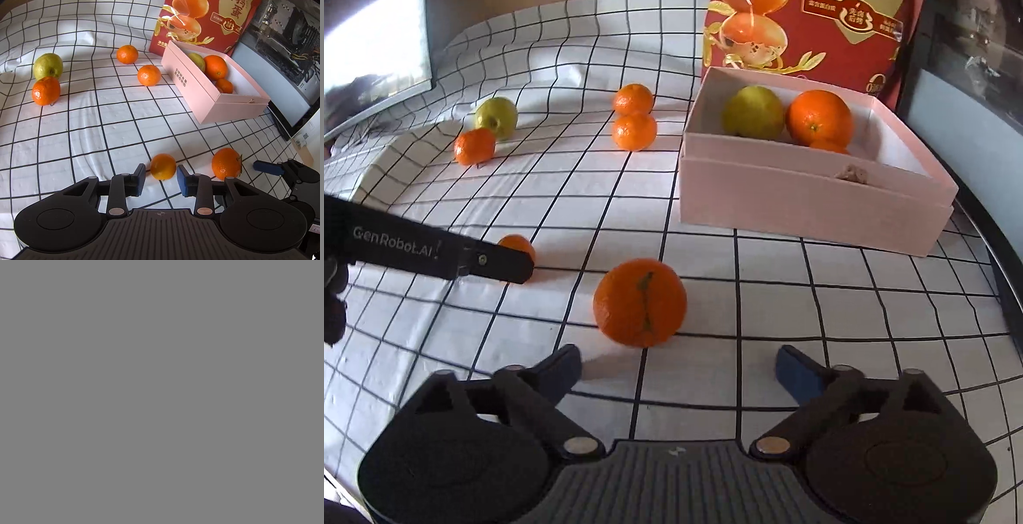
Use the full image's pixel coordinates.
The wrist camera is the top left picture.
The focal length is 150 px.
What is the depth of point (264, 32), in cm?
32.1
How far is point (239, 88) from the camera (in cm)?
35.4
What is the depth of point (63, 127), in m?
0.171
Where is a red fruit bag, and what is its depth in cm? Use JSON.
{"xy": [199, 20], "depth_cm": 28.0}
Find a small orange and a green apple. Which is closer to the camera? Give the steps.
Small orange: at (163, 166), depth ≈ 14.4 cm
Green apple: at (48, 66), depth ≈ 17.3 cm
Comparison: 14.4 < 17.3
Answer: small orange
